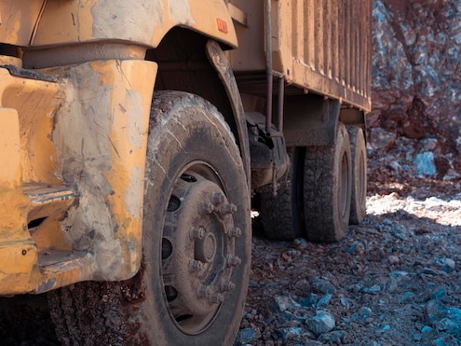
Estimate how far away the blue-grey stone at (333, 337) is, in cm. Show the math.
Edges: (320, 336), (344, 338)
Actual size ≈ 11.6 cm
Size in the image = √((344 - 320)² + (338 - 336)²) = 24 px
Focal length ≈ 620 px
Depth = focal length × actual size / size in the image = 620 × 11.6 / 24 = 299.7 cm
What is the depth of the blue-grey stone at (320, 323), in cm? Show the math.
Edges: (311, 331), (332, 315)
Actual size ≈ 13.1 cm
Size in the image = √((332 - 311)² + (331 - 315)²) = 26 px
Depth = focal length × actual size / size in the image = 620 × 13.1 / 26 = 312.4 cm
